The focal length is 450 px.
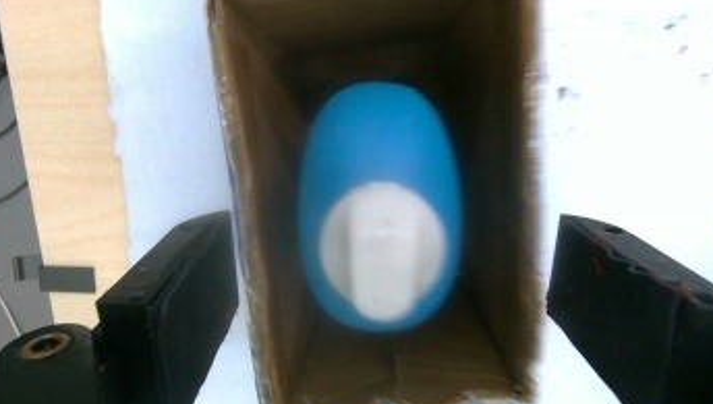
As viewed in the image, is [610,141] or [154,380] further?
[610,141]

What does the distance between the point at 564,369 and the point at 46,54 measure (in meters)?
0.448

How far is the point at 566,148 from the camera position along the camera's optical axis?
0.306 metres

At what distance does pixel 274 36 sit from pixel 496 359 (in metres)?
0.166

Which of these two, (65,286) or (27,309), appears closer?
(65,286)

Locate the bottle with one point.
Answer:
[380, 210]

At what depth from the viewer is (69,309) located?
0.360 m

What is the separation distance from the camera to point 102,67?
1.064 ft

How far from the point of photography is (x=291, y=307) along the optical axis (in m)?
0.182

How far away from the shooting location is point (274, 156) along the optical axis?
0.189 m

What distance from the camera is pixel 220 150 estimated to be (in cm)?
32.1

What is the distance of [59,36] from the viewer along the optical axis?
32.4 centimetres

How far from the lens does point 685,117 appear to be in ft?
0.999

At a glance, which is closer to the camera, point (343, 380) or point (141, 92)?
point (343, 380)

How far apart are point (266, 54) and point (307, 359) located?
131 millimetres

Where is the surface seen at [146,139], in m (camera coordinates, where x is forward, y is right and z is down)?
(0.324, -0.153, -0.045)

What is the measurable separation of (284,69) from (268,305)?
0.427 ft

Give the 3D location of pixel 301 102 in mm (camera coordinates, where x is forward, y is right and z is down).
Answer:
(273, -33, -60)
